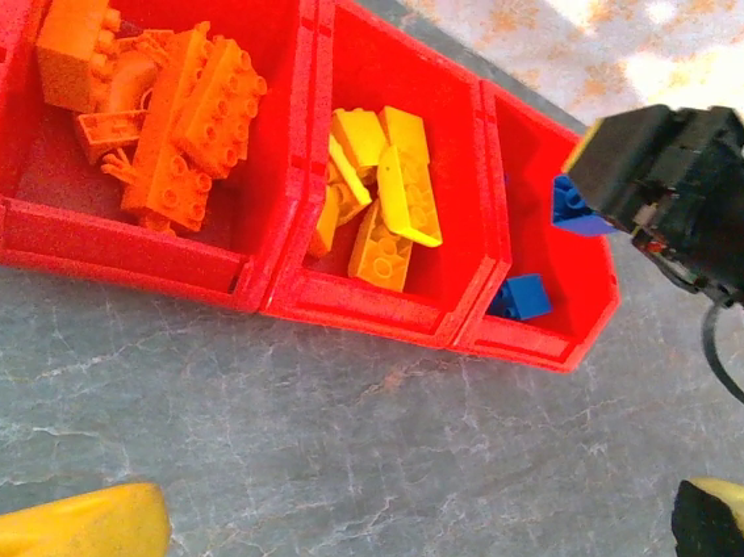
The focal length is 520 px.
(1) Quick one: depth of the containers at pixel <278, 292>?
1: 7 centimetres
2: 25 centimetres
3: 14 centimetres
4: 47 centimetres
Solution: 2
(2) Figure out whether the containers at pixel <278, 292> lies left or right of the hand.
1: left
2: right
Solution: 1
